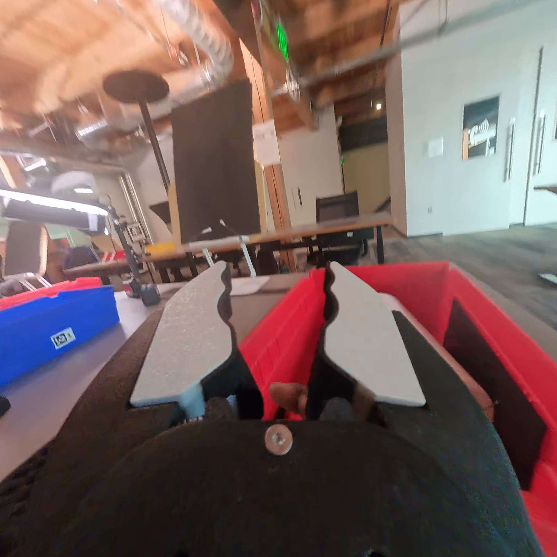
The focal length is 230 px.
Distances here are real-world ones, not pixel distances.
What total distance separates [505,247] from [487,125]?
205.8 centimetres

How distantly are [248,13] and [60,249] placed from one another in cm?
447.2

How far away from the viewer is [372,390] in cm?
6.4

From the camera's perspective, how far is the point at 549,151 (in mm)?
3435

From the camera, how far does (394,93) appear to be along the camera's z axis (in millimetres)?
4201

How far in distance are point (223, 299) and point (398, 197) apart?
5392 mm

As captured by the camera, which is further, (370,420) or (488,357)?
(488,357)

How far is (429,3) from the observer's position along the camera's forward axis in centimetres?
328.2

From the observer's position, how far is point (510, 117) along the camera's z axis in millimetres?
3448

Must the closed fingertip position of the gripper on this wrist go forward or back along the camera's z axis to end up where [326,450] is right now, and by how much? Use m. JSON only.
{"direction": "back", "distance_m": 0.096}

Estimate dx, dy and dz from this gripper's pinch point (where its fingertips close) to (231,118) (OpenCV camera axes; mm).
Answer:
(-137, -456, 534)

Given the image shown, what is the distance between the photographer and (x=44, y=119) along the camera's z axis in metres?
3.735

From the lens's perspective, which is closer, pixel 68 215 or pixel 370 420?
pixel 370 420

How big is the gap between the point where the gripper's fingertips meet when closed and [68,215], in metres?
1.091

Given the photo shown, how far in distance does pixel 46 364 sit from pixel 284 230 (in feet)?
6.554

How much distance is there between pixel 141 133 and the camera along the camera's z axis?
4.121 metres

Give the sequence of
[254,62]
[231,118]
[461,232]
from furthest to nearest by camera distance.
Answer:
[461,232] > [254,62] > [231,118]

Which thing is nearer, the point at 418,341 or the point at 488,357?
the point at 418,341

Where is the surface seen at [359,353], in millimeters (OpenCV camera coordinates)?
(26, 24, 74)

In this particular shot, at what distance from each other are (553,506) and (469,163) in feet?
16.647

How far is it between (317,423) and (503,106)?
538.2cm

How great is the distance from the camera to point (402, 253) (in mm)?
3507

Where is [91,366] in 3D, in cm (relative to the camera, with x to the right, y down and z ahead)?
(-35.1, 16.6, 43.9)

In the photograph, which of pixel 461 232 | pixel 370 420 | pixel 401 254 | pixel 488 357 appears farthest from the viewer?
pixel 461 232

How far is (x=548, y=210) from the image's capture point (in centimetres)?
363.7

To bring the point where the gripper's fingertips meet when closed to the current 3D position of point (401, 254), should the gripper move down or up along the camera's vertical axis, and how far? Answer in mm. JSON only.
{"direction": "up", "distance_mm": 341}

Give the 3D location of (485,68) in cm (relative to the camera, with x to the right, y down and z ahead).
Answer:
(298.4, -303.0, 336.4)
